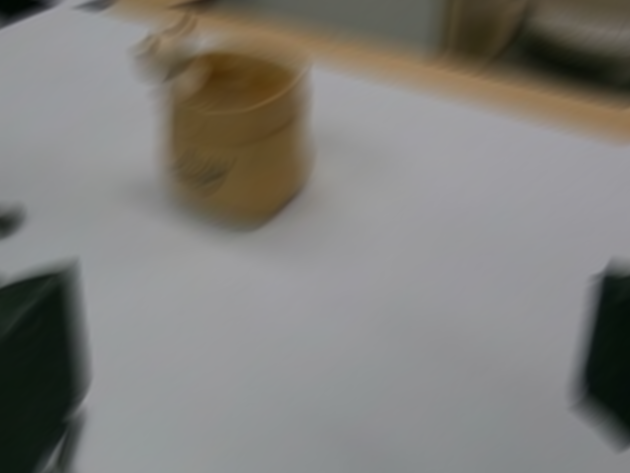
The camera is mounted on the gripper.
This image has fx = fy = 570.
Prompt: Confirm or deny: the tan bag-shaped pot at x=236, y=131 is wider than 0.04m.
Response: Yep

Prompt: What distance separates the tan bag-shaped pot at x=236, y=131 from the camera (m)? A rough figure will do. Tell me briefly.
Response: Around 0.29m.

